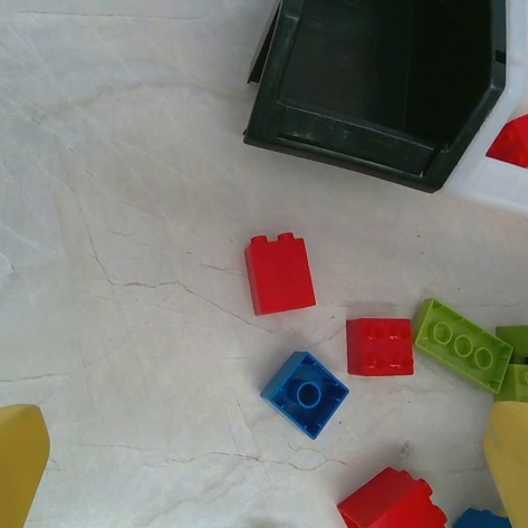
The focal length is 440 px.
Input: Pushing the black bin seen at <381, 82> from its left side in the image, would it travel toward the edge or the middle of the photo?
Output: the edge
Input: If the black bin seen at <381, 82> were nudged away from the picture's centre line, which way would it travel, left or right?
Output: right
